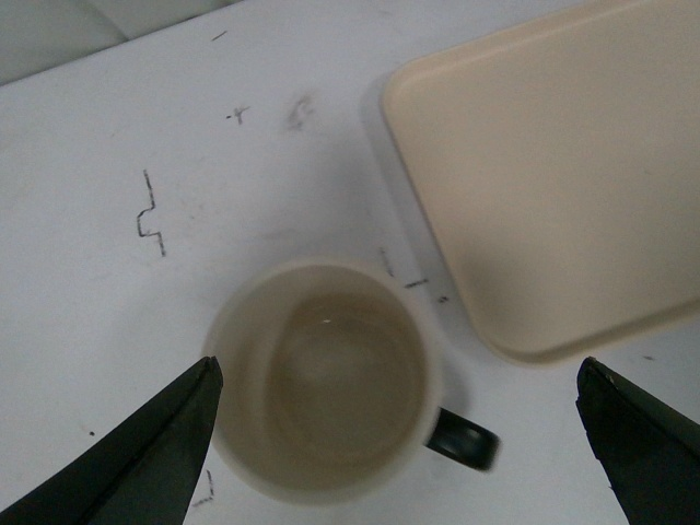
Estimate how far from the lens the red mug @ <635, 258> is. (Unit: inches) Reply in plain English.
No red mug in view, so I can't say.
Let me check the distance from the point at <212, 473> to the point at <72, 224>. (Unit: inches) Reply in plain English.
The real-world distance between the point at <212, 473> and the point at <72, 224> is approximately 7.8 inches.
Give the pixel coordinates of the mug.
<329, 377>
